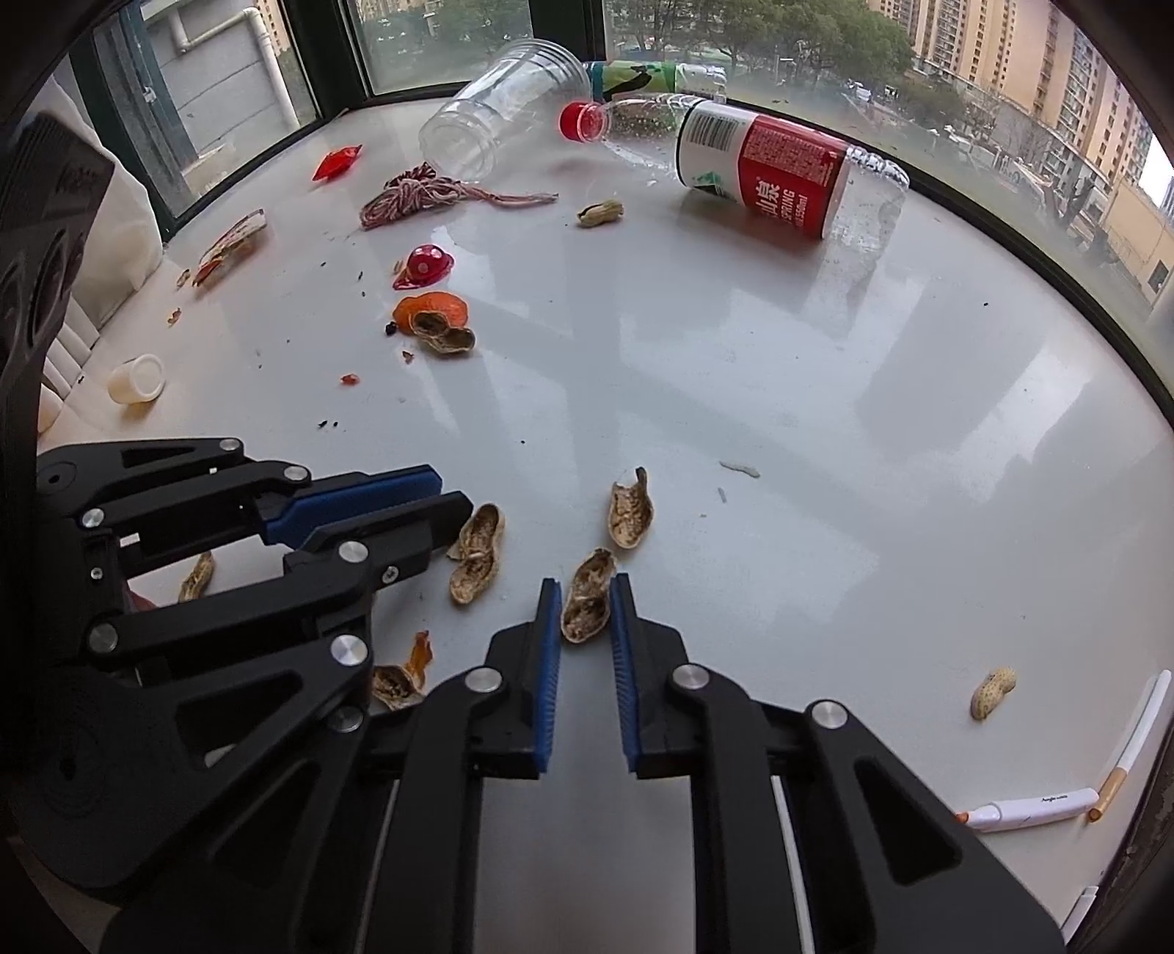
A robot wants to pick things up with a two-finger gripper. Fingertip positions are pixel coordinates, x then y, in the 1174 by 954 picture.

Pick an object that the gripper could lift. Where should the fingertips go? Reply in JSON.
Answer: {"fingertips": [[398, 258], [454, 281]]}

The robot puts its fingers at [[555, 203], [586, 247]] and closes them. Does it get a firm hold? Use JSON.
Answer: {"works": false, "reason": "slips"}

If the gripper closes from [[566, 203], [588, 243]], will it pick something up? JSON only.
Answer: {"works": false, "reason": "slips"}

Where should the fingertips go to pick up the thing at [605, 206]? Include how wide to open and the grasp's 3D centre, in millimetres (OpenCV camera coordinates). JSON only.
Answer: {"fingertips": [[579, 197], [623, 239]], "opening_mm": 58, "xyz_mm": [10, -148, 215]}

